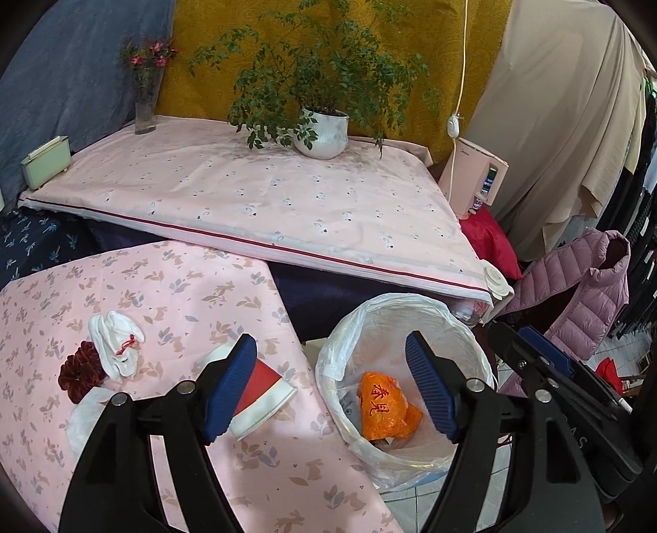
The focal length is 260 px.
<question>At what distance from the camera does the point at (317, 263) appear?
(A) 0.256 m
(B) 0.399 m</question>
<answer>(B)</answer>
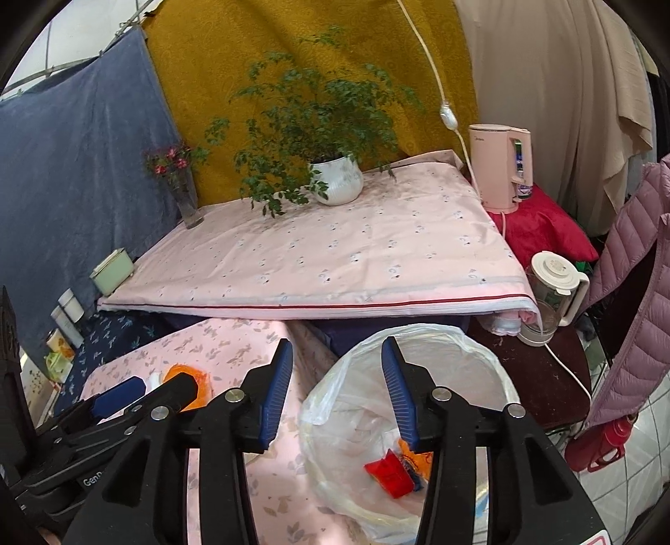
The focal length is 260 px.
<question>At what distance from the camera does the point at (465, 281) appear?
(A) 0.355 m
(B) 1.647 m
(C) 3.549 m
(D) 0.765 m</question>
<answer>(A)</answer>
